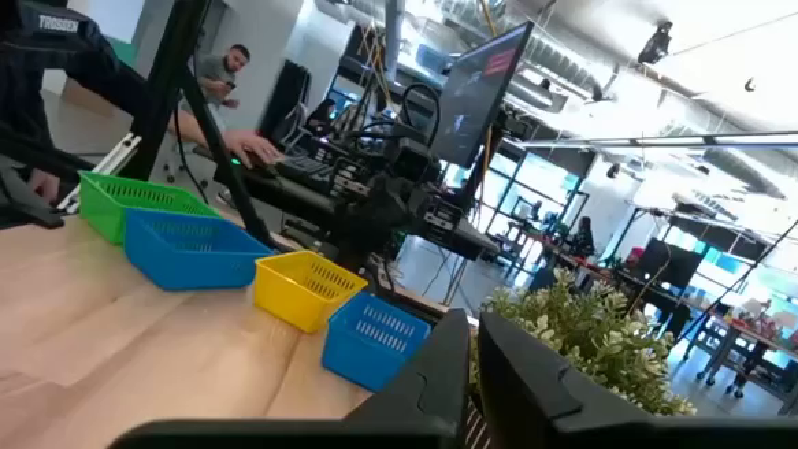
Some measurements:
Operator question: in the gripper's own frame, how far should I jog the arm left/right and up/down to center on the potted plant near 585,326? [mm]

right 95 millimeters and down 105 millimeters

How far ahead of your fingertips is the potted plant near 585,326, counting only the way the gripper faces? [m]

approximately 0.178 meters

